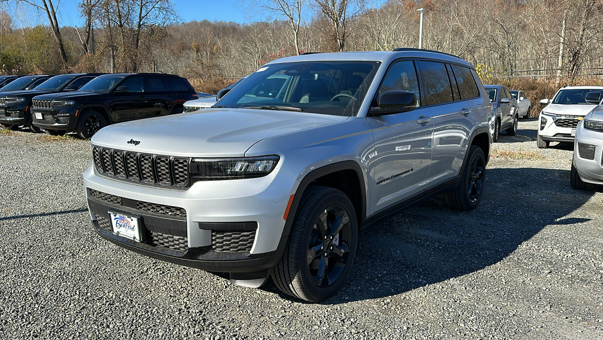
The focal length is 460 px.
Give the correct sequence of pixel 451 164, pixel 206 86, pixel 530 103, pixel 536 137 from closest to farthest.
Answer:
pixel 451 164 → pixel 536 137 → pixel 530 103 → pixel 206 86

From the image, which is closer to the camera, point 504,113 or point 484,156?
point 484,156

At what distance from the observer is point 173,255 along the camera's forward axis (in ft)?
9.51

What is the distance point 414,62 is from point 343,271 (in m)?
2.30

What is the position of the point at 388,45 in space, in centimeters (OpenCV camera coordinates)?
(587, -842, 3099)

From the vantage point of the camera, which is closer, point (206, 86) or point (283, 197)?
point (283, 197)

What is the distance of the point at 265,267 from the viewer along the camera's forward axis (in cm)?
289

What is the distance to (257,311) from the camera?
3225mm

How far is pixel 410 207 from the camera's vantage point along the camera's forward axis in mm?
4498

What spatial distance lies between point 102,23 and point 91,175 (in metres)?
29.3

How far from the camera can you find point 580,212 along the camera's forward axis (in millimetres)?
5783

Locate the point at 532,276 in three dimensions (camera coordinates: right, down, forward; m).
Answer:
(1.94, 0.89, 3.86)

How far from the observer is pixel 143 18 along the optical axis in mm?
29028

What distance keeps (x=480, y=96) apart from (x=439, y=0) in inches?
2692

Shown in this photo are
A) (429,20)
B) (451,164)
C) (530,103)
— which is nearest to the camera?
(451,164)

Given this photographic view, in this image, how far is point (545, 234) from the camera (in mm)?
4900

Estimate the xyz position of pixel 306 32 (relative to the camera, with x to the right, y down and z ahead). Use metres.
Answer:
(0.39, -11.76, 39.17)

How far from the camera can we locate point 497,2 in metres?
58.0

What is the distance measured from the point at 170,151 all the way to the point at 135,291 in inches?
49.9

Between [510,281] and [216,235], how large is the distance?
2.47 m

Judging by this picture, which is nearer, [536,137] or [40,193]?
[40,193]

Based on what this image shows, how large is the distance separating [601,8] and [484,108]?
19.2 meters

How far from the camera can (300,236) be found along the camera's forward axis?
2985 mm
